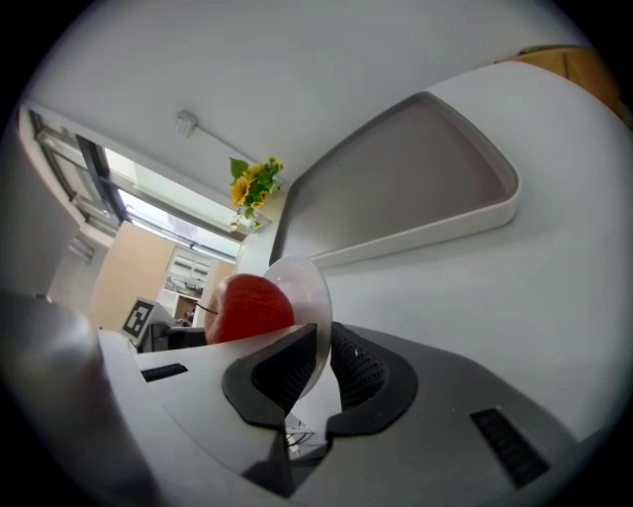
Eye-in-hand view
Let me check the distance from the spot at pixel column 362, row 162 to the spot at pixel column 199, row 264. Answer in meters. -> 1.919
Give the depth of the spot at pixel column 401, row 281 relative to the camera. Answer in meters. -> 0.137
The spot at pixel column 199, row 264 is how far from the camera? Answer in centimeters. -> 141.8
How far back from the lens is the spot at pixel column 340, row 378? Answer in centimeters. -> 8.7
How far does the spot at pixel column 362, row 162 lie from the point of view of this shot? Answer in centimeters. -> 22.6
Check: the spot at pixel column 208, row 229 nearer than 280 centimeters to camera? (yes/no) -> yes
